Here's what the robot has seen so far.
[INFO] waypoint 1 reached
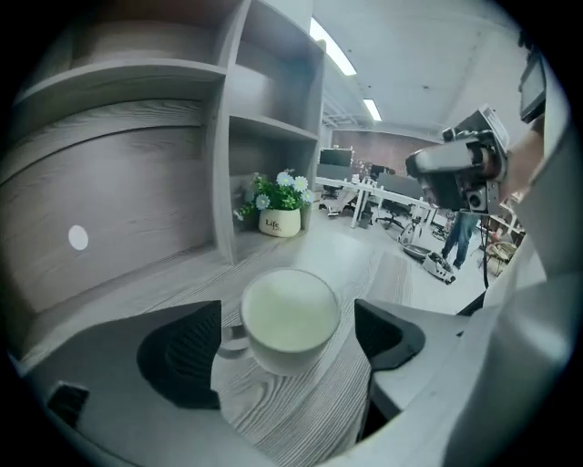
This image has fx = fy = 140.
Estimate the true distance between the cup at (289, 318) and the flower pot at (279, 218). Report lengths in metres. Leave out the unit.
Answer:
0.302
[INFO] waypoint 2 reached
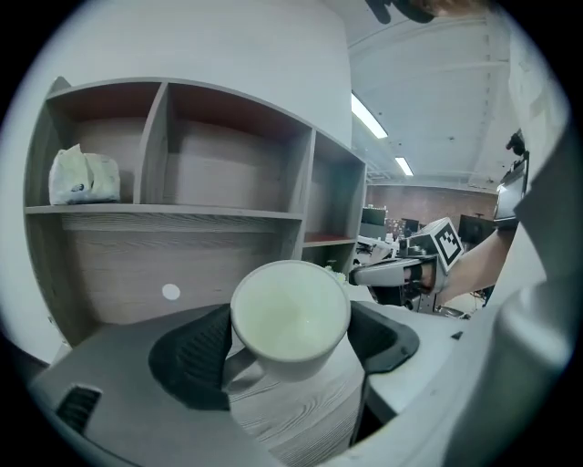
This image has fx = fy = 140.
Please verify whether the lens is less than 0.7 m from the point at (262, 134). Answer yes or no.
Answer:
Yes
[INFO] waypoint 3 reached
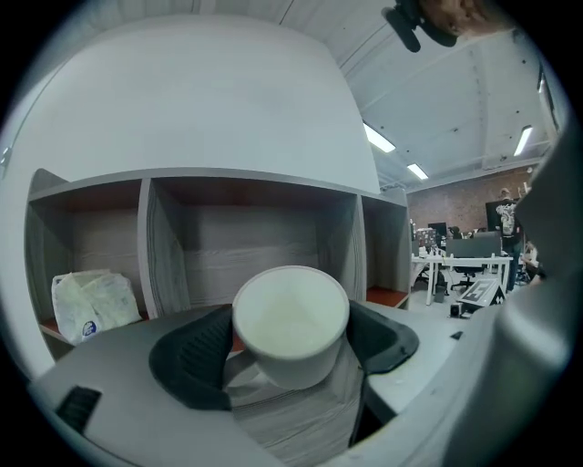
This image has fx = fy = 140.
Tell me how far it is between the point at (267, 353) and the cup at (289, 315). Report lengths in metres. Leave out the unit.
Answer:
0.026
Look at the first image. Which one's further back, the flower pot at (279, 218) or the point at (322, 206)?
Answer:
point at (322, 206)
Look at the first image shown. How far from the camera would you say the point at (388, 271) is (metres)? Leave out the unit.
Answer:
0.289
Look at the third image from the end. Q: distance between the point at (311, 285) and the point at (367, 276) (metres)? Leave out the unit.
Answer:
0.213
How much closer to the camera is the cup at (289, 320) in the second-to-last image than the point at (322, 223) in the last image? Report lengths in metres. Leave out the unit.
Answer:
0.246
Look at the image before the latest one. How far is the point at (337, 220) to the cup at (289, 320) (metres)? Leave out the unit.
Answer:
0.510
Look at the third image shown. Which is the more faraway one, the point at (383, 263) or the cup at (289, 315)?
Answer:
point at (383, 263)
